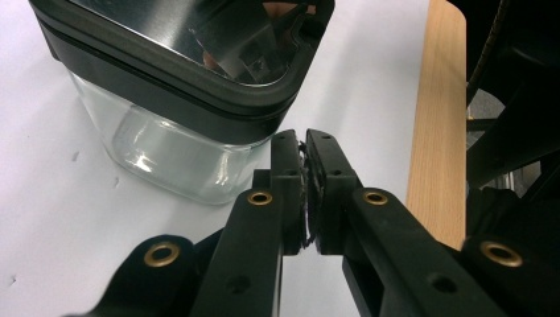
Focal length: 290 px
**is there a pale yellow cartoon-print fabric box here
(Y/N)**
N

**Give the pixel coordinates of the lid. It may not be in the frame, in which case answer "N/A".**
column 185, row 73

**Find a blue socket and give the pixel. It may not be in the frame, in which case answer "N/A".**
N/A

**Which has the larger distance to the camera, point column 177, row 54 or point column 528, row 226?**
point column 528, row 226

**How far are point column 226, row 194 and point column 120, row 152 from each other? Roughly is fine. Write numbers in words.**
five centimetres

